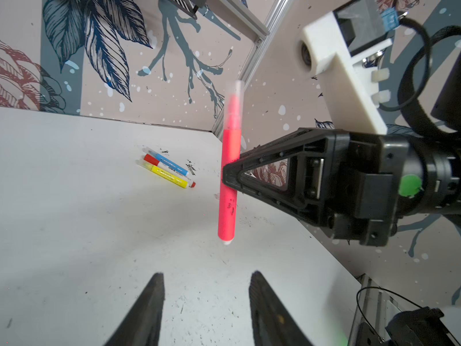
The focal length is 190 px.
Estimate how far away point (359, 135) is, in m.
0.129
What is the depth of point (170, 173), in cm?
48.3
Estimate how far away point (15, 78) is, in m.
0.433
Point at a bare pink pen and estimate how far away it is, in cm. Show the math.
Location: (233, 107)
Edge pixels: (226, 244), (234, 82)
Apparent size = sqrt((234 - 226)^2 + (244 - 82)^2) = 162 px
True size: about 13.0 cm
Distance = focal length * true size / apparent size = 190 * 13.0 / 162 = 15.2 cm
